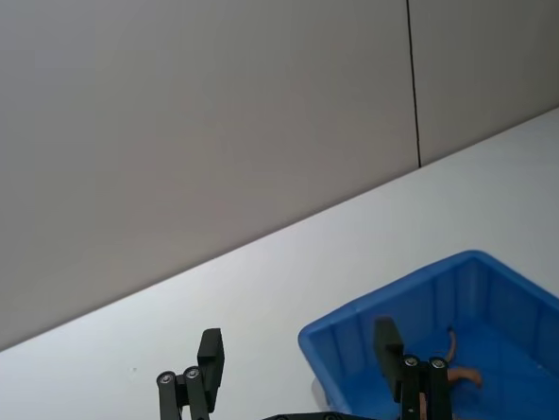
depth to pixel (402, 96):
56.5 centimeters.
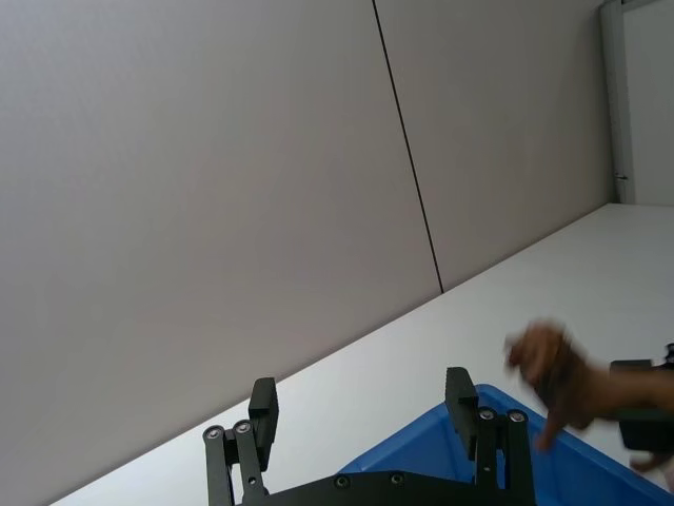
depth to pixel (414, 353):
53.0 centimeters.
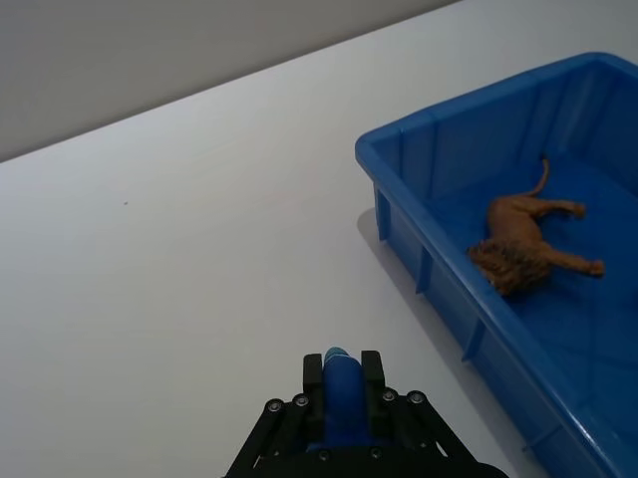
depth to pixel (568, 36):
41.2 centimeters.
